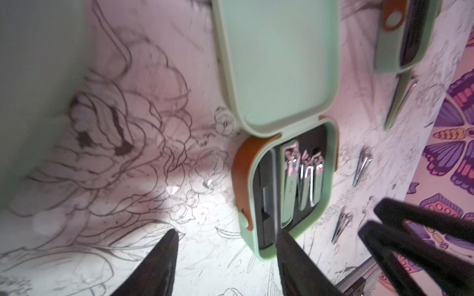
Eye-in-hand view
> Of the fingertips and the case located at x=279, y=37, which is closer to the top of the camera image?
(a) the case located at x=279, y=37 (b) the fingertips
(a) the case located at x=279, y=37
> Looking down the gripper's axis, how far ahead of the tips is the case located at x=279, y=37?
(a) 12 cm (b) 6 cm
(b) 6 cm
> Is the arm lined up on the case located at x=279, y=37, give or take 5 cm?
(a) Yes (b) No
(b) No
